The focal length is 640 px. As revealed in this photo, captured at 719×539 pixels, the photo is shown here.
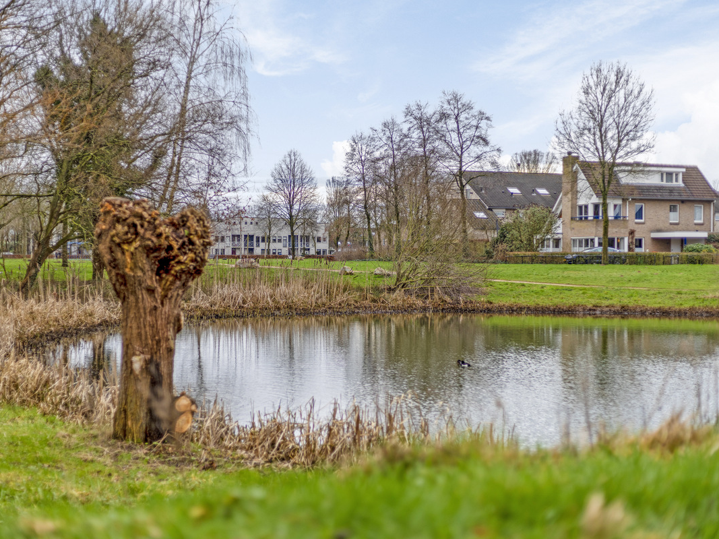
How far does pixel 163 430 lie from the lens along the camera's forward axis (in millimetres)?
7304

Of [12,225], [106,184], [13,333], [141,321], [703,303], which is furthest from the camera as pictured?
[12,225]

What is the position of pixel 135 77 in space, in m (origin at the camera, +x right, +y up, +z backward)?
(-7.04, 6.04, -19.77)

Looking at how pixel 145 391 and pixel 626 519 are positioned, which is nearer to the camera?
pixel 626 519

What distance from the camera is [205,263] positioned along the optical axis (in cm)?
744

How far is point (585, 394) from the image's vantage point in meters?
4.60

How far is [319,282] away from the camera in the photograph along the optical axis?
27634 millimetres

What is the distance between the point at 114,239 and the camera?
6.82 metres

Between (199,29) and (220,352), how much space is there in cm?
1200

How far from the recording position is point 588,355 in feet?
56.2

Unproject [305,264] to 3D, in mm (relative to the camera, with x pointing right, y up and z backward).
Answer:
(-2838, 265, -33341)

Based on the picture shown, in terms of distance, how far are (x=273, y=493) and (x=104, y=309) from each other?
61.4 feet

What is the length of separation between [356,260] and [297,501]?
150 ft

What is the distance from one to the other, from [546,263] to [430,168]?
36.9 feet

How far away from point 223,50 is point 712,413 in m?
19.3

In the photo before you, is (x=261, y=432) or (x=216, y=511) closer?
(x=216, y=511)

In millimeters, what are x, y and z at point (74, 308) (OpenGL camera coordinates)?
(-8274, -1125, -18235)

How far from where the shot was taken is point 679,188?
5492cm

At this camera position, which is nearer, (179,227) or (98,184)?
(179,227)

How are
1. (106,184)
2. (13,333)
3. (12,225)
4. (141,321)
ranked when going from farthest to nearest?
(12,225) > (106,184) > (13,333) > (141,321)

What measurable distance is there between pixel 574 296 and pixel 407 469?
28.9 metres

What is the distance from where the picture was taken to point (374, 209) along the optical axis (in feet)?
157

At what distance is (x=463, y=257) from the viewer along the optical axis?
29.8 m
